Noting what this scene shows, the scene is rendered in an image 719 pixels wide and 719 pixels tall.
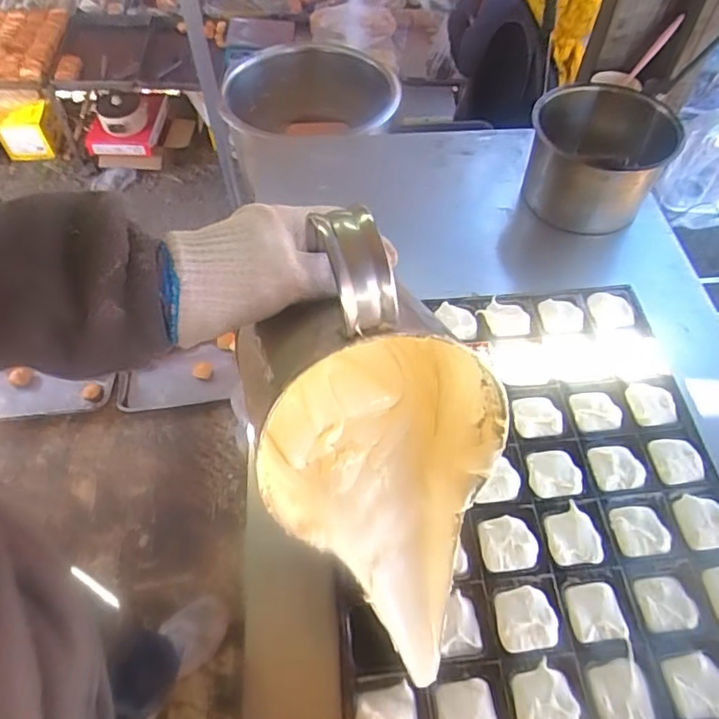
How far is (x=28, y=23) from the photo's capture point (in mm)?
2234

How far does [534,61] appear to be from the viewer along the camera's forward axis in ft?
6.466

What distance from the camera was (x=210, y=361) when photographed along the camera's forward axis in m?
1.445

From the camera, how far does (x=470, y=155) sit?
0.927 m

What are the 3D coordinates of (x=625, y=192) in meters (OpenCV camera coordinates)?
(0.348, -0.219, 0.749)

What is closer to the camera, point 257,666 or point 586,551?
point 586,551

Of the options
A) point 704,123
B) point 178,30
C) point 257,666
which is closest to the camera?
point 257,666

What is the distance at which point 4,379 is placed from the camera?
4.592ft

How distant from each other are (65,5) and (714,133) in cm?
250.8

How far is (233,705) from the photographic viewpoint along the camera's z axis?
1.079 meters

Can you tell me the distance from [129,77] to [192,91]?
24.4cm

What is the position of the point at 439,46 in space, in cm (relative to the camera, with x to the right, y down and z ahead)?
(34.7, -135.0, 247.2)

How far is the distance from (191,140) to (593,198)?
2.322 m

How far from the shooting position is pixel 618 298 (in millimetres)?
690

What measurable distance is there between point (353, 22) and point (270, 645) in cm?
263.3

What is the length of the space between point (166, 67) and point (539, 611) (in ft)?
8.105

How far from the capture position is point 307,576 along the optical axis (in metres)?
0.739

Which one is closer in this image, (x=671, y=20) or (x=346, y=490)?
(x=346, y=490)

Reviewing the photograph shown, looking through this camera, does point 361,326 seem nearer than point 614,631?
Yes

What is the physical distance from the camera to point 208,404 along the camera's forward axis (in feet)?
4.614

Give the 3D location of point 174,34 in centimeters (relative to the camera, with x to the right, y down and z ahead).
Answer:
(-75.6, -133.0, 234.9)

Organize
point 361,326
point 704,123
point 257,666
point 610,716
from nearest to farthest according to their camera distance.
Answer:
point 361,326, point 610,716, point 257,666, point 704,123

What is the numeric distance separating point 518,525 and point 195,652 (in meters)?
0.803
